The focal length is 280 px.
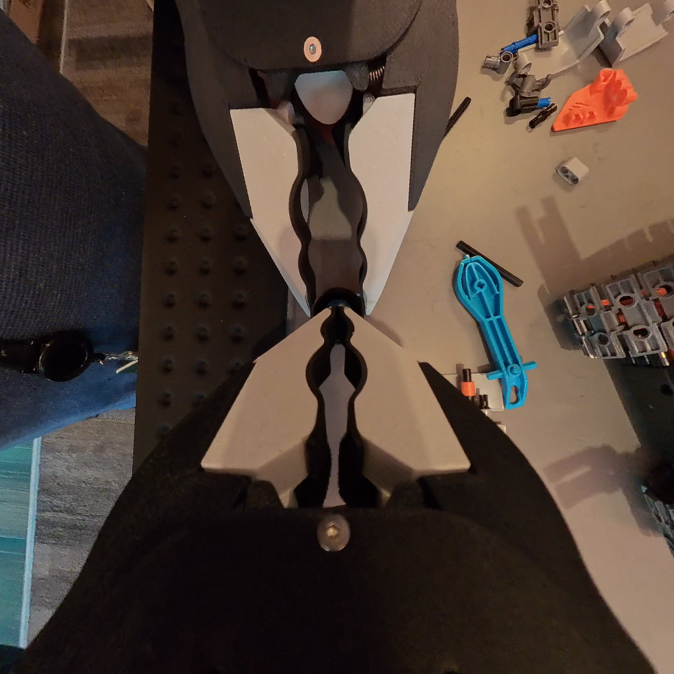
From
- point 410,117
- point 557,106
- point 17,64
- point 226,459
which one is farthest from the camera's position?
point 557,106

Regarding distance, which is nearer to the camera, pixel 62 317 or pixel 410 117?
pixel 410 117

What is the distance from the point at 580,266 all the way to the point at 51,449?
2106mm

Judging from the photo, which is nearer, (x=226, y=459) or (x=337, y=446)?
(x=226, y=459)

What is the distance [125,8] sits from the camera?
147.3 cm

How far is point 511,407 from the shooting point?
0.177m

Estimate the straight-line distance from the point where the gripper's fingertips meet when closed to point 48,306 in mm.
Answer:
169

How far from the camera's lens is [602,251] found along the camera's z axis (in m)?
0.176

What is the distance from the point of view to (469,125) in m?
0.188

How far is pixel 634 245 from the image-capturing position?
17.4 centimetres

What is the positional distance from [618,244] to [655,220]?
0.025 m

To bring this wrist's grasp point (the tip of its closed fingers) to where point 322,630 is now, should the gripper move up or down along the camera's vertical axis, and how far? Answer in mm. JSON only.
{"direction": "down", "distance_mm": 56}

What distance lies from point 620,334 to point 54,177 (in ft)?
1.019

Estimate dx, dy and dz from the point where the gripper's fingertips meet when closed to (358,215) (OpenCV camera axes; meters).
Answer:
(0.014, -0.069, 0.042)

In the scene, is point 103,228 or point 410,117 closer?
point 410,117

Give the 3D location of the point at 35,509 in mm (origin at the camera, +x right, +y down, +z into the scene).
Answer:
(-1505, 860, 1412)

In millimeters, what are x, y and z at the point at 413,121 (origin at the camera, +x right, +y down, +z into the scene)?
(29, -81, 106)

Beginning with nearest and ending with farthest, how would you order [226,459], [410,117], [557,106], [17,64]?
[226,459] → [410,117] → [17,64] → [557,106]

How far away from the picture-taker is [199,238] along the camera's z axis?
18.4 cm

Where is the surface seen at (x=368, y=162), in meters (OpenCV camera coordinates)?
(0.013, -0.071, 0.115)

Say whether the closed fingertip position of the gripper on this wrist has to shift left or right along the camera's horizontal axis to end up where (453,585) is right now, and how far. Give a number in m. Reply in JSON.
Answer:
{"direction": "right", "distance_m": 0.017}

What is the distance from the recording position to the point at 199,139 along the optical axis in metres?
0.186

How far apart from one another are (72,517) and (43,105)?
195.8cm

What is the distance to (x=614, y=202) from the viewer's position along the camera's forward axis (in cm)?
17.7

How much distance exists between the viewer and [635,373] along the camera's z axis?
6.11 inches

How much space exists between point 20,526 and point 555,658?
2310mm

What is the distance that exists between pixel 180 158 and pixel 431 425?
0.731 feet
